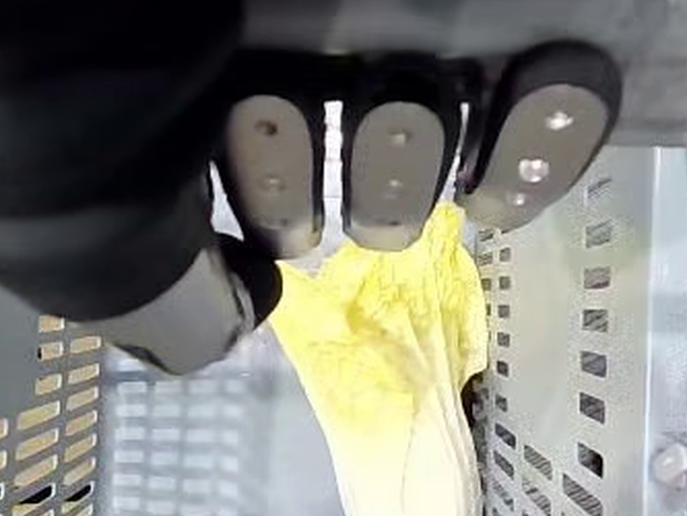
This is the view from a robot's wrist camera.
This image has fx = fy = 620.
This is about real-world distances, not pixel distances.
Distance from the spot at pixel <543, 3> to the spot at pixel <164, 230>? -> approx. 5.0 cm
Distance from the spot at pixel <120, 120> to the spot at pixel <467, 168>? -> approx. 5.7 cm
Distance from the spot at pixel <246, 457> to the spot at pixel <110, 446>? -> approx. 7.6 cm
